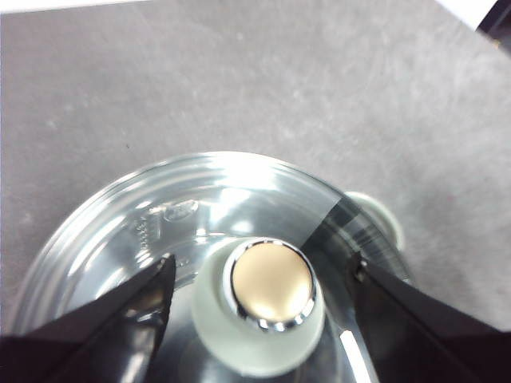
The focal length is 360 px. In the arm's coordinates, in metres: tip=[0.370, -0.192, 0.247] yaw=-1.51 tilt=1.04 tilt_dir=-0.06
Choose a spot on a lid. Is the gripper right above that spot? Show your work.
Lid: at (275, 278)
Where the gripper would land: (244, 303)
Gap right in the image ~ 0.015 m
Gap up in the image ~ 0.012 m
Image right, in the arm's axes = (cos(yaw), sin(yaw)) = (cos(-1.51), sin(-1.51)) = (0.061, -0.998)
Image up, in the arm's axes = (-sin(yaw), cos(yaw)) = (0.998, 0.061)
Move = gap right * image right + gap up * image up = 0.015 * (0.061, -0.998) + 0.012 * (0.998, 0.061) = (0.013, -0.014) m
Target = tip + move = (0.370, -0.192) + (0.013, -0.014) = (0.383, -0.206) m
Distance to move = sqrt(0.013**2 + (-0.014)**2) = 0.019 m
Lined up (within 0.02 m)? 0.019 < 0.02, so yes
